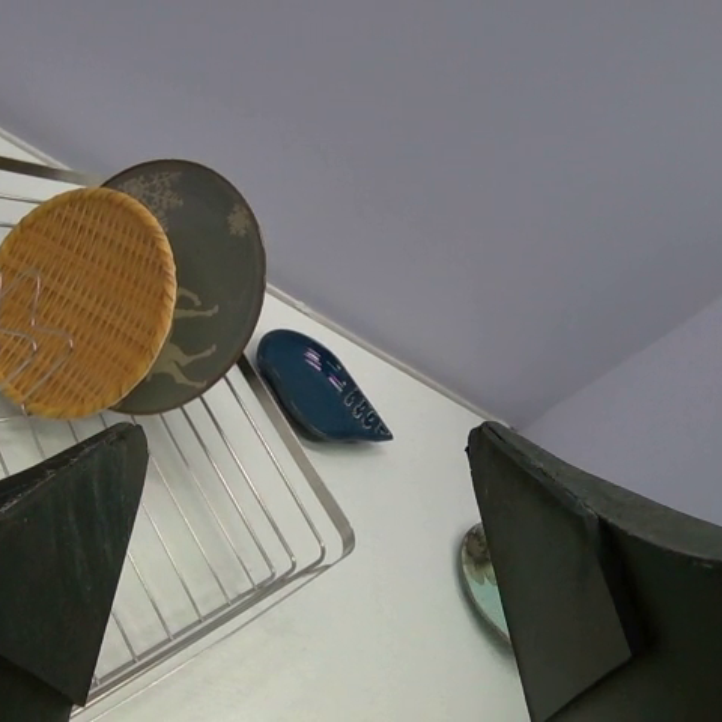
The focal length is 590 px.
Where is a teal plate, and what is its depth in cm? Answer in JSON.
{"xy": [479, 578], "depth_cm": 74.3}
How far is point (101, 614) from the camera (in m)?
0.121
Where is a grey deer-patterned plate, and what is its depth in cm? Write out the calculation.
Position in the image: (211, 226)
Edges: (182, 160), (193, 398)
Apparent span = sqrt((193 - 182)**2 + (398 - 160)**2) = 238 px
Actual span ~ 19.6 cm
Depth = focal length * actual span / apparent span = 590 * 19.6 / 238 = 48.6 cm
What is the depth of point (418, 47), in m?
0.669
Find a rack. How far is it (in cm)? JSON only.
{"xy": [241, 525], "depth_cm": 54.2}
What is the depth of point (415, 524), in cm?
74.2
